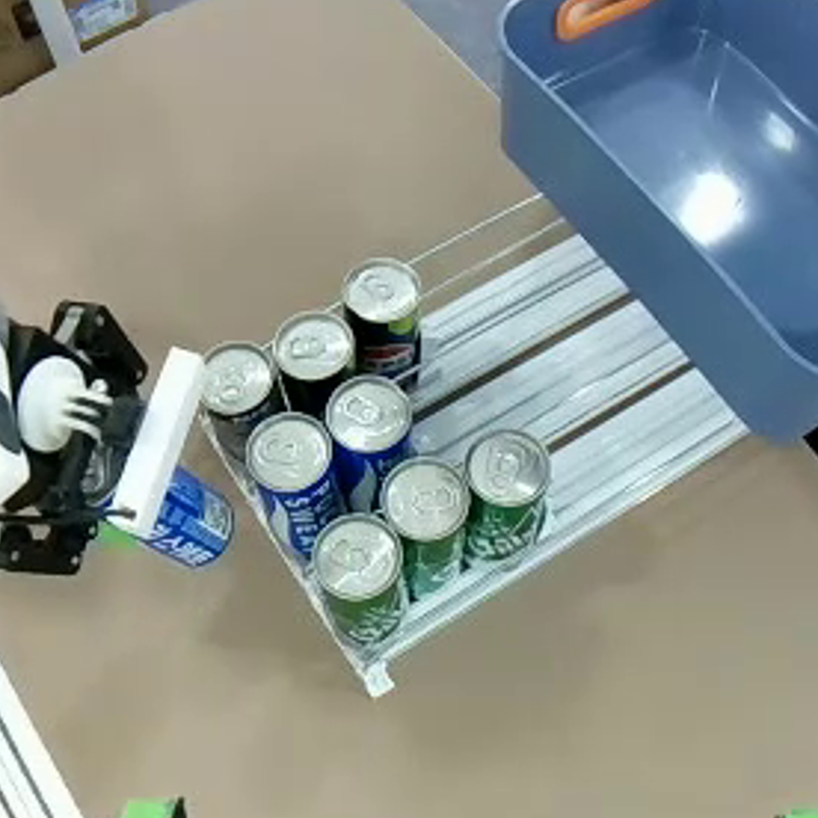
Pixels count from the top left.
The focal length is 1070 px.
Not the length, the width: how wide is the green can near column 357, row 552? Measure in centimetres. 4.7 cm
